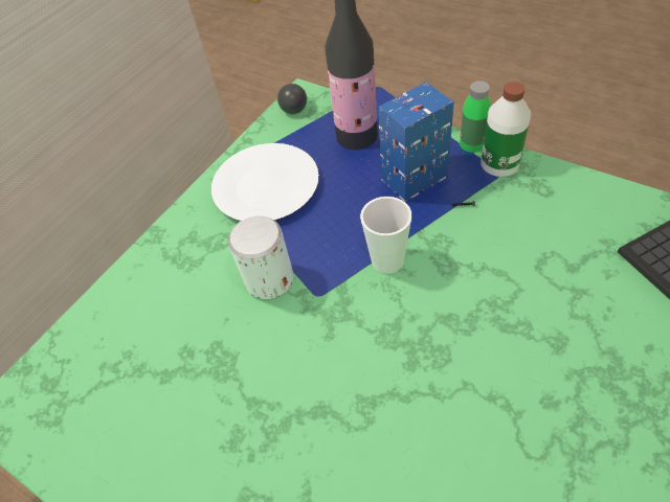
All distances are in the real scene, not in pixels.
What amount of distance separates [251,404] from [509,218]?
47.9cm

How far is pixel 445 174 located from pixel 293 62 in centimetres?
153.7

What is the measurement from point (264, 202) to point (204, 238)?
0.380 feet

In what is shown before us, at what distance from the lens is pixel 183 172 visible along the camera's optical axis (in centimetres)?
135.4

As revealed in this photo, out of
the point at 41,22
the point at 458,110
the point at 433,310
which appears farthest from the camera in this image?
the point at 458,110

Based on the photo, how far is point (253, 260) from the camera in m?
0.738

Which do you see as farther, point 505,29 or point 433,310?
point 505,29

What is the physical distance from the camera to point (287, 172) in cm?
97.0

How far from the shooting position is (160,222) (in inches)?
36.87

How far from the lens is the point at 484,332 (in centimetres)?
75.5

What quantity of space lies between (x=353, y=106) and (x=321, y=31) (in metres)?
1.630

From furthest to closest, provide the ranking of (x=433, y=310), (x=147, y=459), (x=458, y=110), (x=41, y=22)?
(x=458, y=110) → (x=41, y=22) → (x=433, y=310) → (x=147, y=459)

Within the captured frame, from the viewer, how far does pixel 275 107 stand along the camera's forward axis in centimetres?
109.1

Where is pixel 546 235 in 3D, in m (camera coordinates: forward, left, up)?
(0.841, -0.321, 0.023)

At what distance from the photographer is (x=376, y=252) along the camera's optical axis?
2.569 ft

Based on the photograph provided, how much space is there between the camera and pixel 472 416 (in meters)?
0.688

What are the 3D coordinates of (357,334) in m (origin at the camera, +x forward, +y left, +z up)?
(0.772, -0.031, -0.116)

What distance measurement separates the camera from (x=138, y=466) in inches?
27.21

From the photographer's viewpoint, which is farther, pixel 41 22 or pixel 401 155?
pixel 41 22

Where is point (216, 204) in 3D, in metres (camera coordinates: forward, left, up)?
(0.923, 0.197, 0.077)

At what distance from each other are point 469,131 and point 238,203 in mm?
405

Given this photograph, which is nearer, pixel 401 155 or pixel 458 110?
pixel 401 155

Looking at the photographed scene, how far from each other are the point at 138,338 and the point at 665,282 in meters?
0.740
